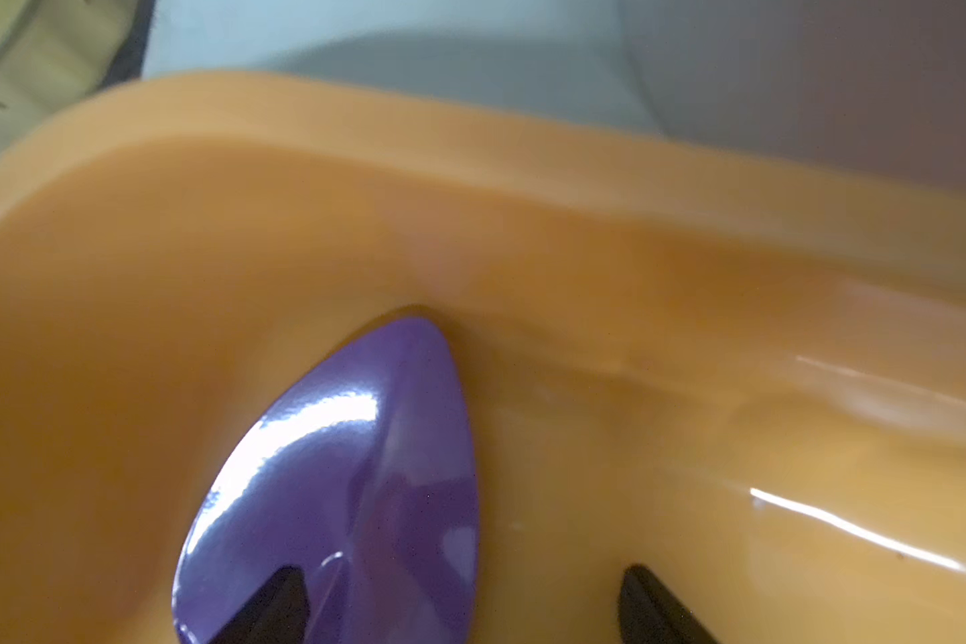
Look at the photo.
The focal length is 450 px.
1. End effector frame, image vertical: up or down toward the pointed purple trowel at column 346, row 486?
up
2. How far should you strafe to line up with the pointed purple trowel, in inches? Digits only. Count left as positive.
0.9
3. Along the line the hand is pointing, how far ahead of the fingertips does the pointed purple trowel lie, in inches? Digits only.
0.4
